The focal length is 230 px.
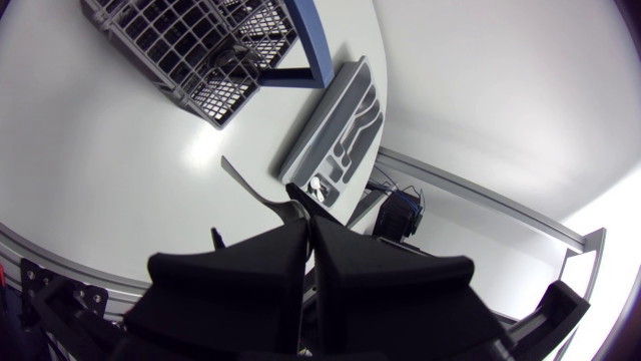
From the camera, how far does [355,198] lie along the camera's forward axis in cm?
91.2

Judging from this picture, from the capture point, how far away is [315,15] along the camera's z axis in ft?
0.405

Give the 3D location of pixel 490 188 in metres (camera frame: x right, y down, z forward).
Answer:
(1.026, 0.141, 0.998)

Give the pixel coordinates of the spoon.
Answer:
(249,186)

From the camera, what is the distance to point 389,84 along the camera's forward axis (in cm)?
87.6

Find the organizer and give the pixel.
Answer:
(341, 135)

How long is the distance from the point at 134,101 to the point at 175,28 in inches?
5.38

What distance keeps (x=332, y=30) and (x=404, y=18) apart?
29.6cm

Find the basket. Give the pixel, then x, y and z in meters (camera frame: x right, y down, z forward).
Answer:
[201,51], at (-0.095, -0.097, 0.164)

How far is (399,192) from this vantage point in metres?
1.392

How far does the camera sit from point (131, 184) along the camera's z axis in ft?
0.792

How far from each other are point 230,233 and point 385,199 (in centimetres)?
112.1

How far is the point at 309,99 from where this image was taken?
0.484m

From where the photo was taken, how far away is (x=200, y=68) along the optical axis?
0.173 meters

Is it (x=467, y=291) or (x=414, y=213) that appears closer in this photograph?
(x=467, y=291)

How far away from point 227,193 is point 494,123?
0.929 meters

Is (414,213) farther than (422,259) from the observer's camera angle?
Yes

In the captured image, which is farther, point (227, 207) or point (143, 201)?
point (227, 207)

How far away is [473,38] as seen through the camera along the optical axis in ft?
1.494

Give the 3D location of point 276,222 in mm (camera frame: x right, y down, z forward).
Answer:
(-84, 144, 540)
